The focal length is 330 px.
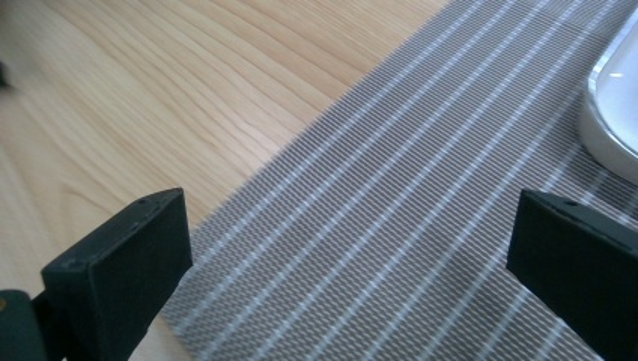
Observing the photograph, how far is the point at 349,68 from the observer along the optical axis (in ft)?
0.518

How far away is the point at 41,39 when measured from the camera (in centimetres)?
18.6

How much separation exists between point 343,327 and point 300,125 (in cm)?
8.3

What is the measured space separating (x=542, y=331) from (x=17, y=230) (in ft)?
0.647

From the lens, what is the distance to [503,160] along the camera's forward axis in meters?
0.130

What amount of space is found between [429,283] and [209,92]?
0.419 ft

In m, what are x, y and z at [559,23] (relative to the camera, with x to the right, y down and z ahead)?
(0.120, -0.079, 0.161)

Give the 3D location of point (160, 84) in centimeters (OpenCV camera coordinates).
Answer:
(-7.9, -4.8, 16.2)

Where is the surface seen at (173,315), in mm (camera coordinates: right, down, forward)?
(-50, 46, 112)

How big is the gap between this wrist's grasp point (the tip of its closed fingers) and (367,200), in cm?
1.7

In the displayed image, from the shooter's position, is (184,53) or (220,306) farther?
(184,53)

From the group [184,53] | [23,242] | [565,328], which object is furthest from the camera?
[184,53]

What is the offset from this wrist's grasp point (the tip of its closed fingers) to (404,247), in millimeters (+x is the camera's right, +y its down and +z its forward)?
(22, 16, 5)

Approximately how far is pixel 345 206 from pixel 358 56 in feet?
0.264

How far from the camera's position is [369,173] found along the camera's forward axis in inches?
5.17

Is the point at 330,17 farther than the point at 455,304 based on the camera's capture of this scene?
Yes

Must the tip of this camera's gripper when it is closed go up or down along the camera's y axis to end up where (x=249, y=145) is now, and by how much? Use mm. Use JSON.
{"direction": "up", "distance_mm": 24}

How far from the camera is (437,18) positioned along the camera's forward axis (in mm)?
169

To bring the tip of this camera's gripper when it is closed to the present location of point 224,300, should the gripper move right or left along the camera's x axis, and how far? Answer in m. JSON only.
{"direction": "left", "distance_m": 0.041}

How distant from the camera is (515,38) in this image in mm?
159

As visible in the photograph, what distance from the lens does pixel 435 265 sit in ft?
0.372

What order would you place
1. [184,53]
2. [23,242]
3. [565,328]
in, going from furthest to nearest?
[184,53] > [23,242] > [565,328]

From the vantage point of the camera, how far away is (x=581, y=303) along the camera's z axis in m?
0.069

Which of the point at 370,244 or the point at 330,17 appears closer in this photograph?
the point at 370,244

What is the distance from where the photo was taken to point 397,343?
103 millimetres

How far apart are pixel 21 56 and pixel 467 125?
0.774 ft

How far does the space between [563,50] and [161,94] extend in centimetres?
19.4
